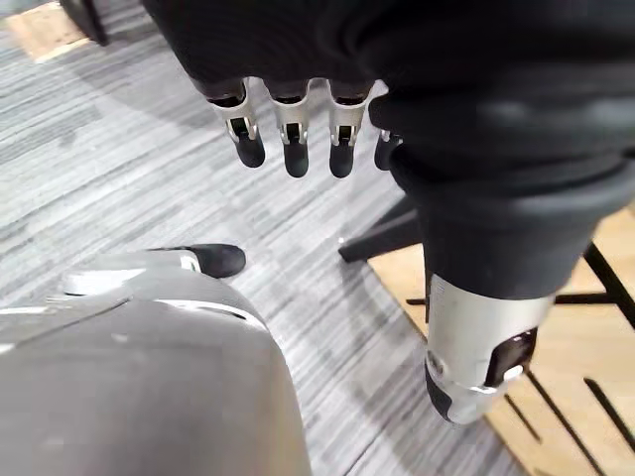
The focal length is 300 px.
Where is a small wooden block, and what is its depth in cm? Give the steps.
Pixel: (45, 32)
Endpoints: (19, 42), (69, 19)
Apparent size = √((69 − 19)² + (42 − 19)²) = 55 px
True size ≈ 10.2 cm
Distance from the camera = focal length × true size / apparent size = 300 × 10.2 / 55 = 55.6 cm
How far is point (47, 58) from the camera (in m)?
0.565
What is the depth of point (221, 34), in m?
0.074
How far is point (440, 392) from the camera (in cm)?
10.8
